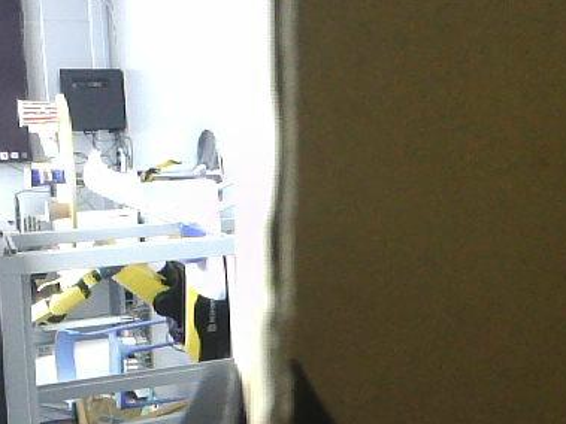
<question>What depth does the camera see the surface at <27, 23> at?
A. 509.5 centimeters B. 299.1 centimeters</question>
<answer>A</answer>
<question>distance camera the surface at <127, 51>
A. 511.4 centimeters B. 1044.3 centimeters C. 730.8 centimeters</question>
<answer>A</answer>
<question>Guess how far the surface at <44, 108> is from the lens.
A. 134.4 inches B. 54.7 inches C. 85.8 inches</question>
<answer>A</answer>
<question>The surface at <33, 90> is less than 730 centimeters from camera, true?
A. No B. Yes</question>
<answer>B</answer>
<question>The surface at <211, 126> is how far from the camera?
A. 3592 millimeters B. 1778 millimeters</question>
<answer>A</answer>
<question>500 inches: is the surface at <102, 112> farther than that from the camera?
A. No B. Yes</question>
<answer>A</answer>
